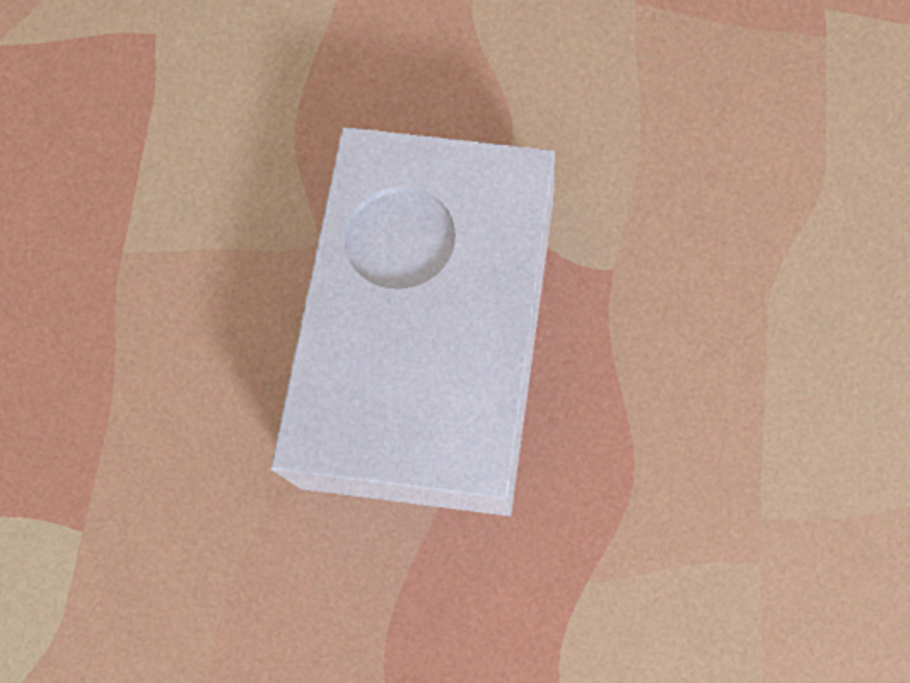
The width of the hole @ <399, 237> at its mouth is 2.8 centimetres.
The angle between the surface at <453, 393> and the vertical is 90 deg.
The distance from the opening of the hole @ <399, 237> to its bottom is 0.3 centimetres.
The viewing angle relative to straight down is 18 deg.
